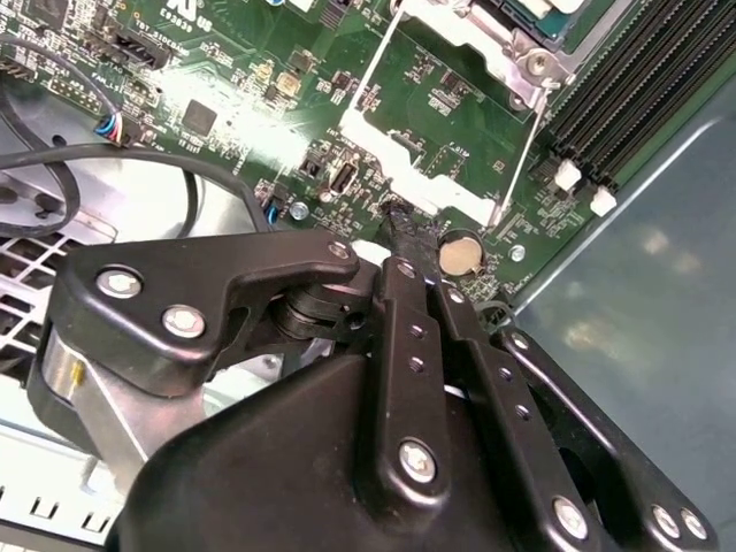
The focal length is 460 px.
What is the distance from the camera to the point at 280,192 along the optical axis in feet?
0.63

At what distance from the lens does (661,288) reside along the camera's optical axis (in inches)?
7.37

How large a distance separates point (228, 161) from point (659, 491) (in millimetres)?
174

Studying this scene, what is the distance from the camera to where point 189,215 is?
20.3cm

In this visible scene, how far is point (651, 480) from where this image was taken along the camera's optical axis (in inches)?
3.52

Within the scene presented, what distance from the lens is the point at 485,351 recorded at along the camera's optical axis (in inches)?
3.95

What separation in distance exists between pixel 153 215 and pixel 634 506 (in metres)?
0.21

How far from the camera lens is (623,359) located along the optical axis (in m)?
0.22

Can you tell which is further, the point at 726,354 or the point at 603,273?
the point at 726,354

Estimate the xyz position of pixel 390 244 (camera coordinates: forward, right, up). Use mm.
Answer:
(150, 8, 10)

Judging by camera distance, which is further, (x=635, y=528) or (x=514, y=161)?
(x=514, y=161)

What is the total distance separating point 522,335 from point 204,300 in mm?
86

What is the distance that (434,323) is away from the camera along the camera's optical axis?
10.1 cm

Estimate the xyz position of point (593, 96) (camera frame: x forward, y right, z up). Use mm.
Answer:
(172, 87, 68)

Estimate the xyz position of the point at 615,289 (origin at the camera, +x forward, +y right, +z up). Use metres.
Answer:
(0.190, 0.104, -0.006)

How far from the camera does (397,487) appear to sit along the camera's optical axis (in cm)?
5.7

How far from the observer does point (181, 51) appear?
163mm

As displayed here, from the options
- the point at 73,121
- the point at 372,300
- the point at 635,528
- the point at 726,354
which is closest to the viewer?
the point at 635,528

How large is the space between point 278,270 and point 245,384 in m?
0.06

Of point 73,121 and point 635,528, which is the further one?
point 73,121

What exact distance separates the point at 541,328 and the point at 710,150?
0.10m

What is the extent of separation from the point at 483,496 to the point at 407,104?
0.473 ft

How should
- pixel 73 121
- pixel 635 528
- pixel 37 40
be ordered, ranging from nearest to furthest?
pixel 635 528, pixel 37 40, pixel 73 121
